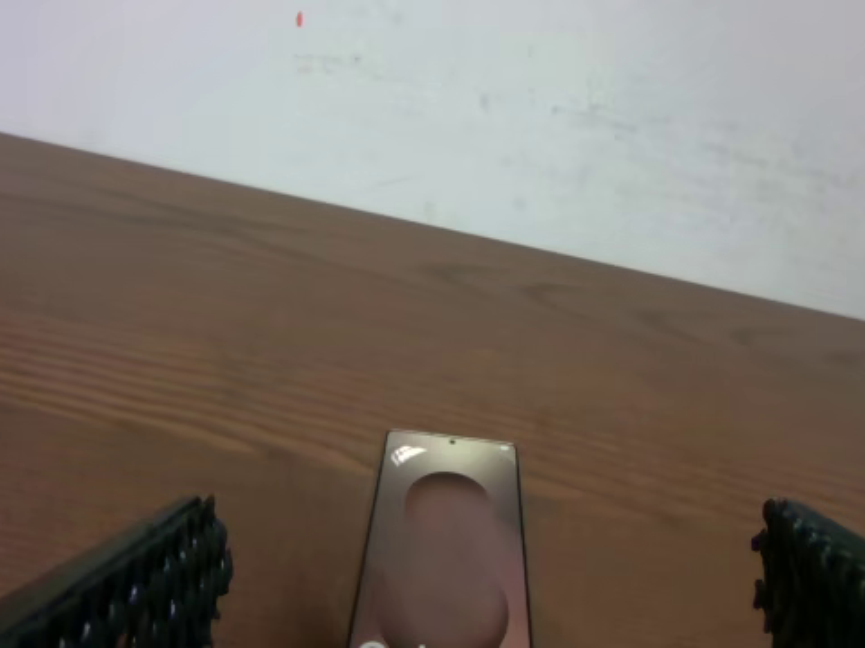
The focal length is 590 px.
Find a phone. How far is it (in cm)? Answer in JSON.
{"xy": [440, 600], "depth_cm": 26.4}
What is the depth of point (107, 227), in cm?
46.1
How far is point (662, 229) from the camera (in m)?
0.606
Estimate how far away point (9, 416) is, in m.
0.293
